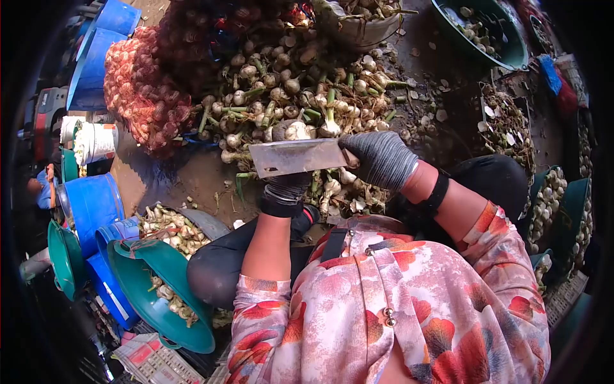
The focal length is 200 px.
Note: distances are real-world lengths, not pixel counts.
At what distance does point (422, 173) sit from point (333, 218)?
17.92 inches

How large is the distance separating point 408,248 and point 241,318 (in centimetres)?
27.4

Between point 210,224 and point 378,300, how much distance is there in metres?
0.678

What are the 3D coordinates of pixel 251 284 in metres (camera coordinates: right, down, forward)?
(-0.094, 0.146, 0.291)

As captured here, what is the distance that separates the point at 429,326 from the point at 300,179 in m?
0.259

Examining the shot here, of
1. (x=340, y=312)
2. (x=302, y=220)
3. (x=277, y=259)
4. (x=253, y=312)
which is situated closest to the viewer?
(x=340, y=312)

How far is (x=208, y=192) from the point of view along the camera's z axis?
2.547 feet

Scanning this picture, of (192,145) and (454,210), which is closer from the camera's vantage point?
(454,210)

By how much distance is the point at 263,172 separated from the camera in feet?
0.754

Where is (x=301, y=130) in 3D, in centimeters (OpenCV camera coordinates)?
(-1.1, -10.0, 29.0)

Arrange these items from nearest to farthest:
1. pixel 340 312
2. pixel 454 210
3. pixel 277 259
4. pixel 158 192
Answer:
1. pixel 340 312
2. pixel 454 210
3. pixel 277 259
4. pixel 158 192

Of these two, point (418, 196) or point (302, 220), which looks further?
point (302, 220)

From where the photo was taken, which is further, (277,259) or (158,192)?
(158,192)

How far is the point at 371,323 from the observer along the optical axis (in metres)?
0.155

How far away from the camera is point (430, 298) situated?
15.7 cm

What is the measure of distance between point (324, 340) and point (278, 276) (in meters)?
0.172

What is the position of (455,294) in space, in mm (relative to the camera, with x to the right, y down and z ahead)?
(158, 106, 146)

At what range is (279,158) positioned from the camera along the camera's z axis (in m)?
0.247

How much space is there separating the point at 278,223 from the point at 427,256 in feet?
0.747

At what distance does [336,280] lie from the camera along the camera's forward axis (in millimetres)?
219

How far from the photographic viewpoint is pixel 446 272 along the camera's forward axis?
7.01 inches

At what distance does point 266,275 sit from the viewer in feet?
0.982

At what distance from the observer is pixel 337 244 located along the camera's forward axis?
32.4 centimetres
